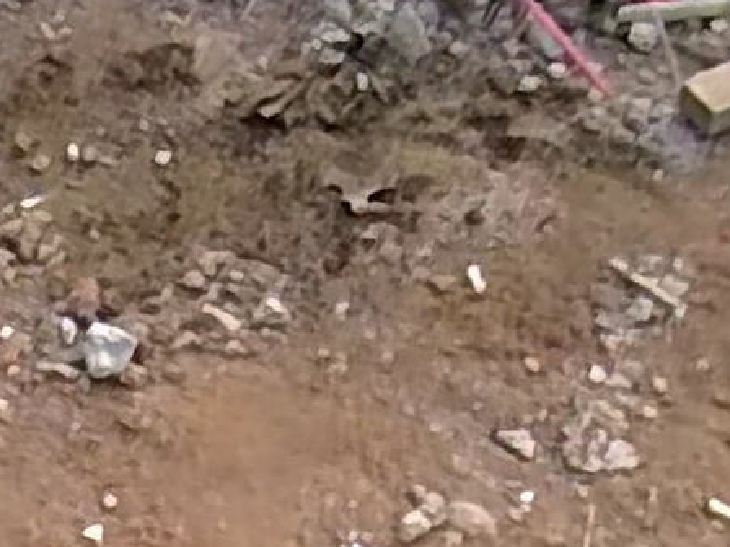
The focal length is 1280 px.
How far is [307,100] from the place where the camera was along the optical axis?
3.937 ft

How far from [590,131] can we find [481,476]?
37.7 cm

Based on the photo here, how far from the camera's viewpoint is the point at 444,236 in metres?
1.124

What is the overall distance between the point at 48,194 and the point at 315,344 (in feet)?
1.071

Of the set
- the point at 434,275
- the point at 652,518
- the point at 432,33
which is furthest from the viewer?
the point at 432,33

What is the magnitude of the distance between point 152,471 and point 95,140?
39.0 cm

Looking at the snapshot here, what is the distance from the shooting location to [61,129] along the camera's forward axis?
1.237 m

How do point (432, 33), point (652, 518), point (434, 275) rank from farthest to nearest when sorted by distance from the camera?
point (432, 33), point (434, 275), point (652, 518)

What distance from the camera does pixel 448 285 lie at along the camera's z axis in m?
1.090

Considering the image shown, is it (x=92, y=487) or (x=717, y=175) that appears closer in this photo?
(x=92, y=487)

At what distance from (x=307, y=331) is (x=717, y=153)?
418 mm

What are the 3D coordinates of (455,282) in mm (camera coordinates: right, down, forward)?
(76, 7, 1092)

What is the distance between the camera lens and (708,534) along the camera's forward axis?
950 mm

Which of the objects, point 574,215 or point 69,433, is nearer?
point 69,433

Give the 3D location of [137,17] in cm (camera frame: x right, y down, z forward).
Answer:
(-23.5, -26.5, 130.4)

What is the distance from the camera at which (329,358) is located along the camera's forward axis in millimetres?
1048

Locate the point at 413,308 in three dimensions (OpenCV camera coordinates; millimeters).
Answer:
(40, 29, 1077)

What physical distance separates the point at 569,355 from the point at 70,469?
0.400 metres

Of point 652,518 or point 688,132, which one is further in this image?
point 688,132

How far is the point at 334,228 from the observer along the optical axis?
3.669 ft

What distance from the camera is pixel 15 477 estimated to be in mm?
967

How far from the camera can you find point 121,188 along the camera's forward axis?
46.28 inches

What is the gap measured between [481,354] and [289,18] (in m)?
0.414
